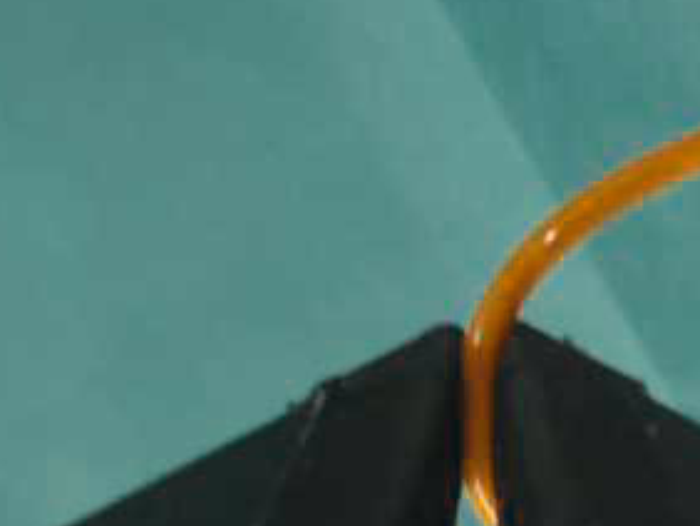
Pixel x=11, y=455 — depth?
Answer: Around 33.8 cm
Camera-to-pixel x=542, y=192 range?
Answer: Around 29.6 cm
Checking: how far is pixel x=43, y=120 from pixel x=542, y=192?
Answer: Around 9.6 cm
Depth to pixel x=127, y=93, please.
Answer: Around 30.8 cm
Report the depth value at pixel x=43, y=120.
Answer: Around 31.4 cm
In this photo, does pixel x=197, y=356 lie less than 20 cm from the point the shot was taken from?
Answer: No
Along the viewing direction, how far away is pixel x=175, y=259?
Answer: Around 31.6 cm
Give an estimate of the distance between pixel x=363, y=182 and pixel x=127, y=93.
Answer: Around 4.8 cm
